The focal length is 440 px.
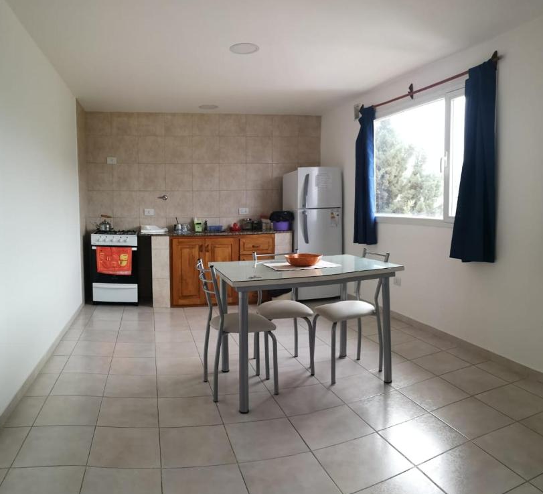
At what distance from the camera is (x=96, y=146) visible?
561cm

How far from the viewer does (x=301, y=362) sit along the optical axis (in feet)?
11.4

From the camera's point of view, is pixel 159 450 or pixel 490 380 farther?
pixel 490 380

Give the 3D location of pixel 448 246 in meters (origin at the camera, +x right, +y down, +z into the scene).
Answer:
(1.57, -0.01, 3.90)

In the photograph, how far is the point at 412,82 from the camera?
426 cm

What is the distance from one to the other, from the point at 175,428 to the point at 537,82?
326 cm

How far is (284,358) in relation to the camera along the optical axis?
358cm

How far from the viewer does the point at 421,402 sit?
2760 mm

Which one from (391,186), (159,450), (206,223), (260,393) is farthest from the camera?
(206,223)

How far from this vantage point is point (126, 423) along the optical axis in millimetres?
2479

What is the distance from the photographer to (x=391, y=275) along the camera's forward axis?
3.07 metres

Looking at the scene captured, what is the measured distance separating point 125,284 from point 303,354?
2692 mm

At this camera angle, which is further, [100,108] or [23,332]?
[100,108]

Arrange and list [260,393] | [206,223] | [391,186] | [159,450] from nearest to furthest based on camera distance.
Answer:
[159,450] → [260,393] → [391,186] → [206,223]

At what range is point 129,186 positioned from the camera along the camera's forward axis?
5735 mm

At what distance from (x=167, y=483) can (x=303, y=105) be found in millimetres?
4621

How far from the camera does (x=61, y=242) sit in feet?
13.6

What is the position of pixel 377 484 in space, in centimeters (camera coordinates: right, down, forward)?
(47, 106, 196)

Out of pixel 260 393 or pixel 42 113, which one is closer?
pixel 260 393

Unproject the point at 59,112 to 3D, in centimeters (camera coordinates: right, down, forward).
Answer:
(-203, -128, 415)

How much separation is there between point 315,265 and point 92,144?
153 inches

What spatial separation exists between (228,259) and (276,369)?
2813 mm

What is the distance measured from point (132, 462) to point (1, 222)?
5.03ft
